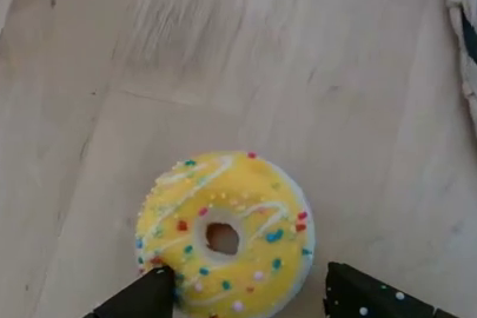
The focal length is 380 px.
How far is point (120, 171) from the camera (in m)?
0.124
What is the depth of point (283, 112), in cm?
12.0
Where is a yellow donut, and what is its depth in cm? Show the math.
Pixel: (225, 187)
Edges: (163, 174), (290, 297)
Apparent size = √((290 − 163)² + (297 − 174)²) = 177 px
Real size ≈ 4.8 cm
Depth = focal length × real size ÷ apparent size = 380 × 4.8 ÷ 177 = 10.3 cm
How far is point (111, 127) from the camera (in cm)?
12.7
